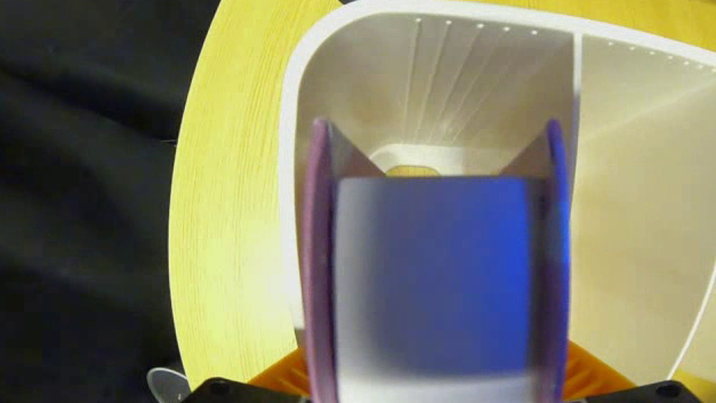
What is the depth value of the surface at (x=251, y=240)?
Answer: ~27.5 centimeters.
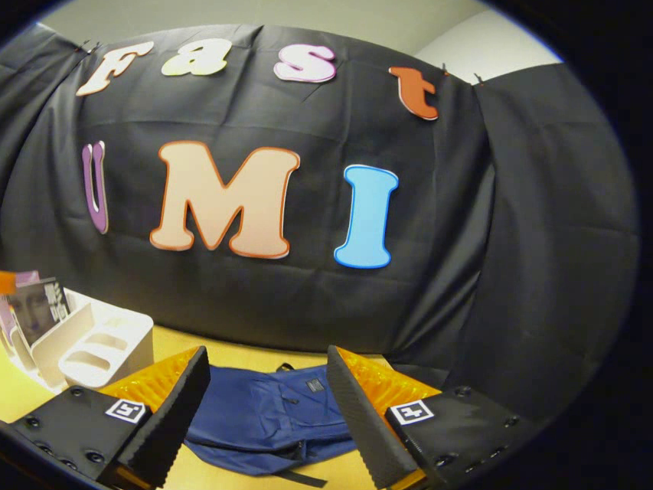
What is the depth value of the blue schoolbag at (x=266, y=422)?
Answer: ~29.2 centimeters.
